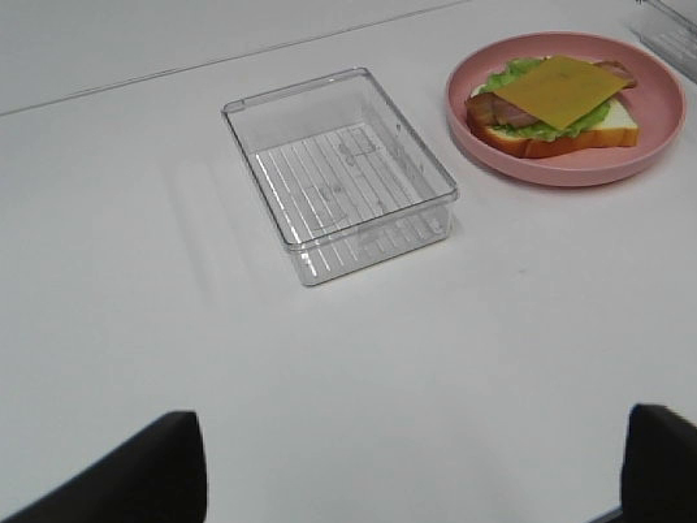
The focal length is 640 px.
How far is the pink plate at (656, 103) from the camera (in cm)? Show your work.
Actual size ≈ 20.4 cm
Opposite edges: (446, 109), (684, 109)
Size in the image = 684 − 446 = 238 px
Distance = focal length × actual size / size in the image = 640 × 20.4 / 238 = 54.9 cm
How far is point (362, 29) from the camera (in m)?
0.719
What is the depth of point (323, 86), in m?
0.566
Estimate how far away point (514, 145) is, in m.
0.546
